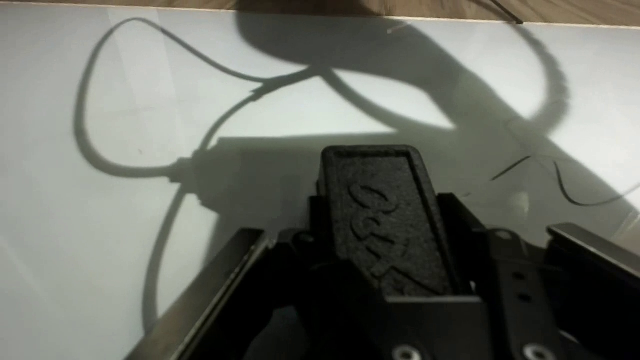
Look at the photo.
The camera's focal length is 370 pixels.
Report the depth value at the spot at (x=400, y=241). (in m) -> 0.140
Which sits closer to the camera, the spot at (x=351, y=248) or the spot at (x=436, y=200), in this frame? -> spot at (x=351, y=248)
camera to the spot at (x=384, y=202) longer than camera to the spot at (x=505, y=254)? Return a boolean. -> true
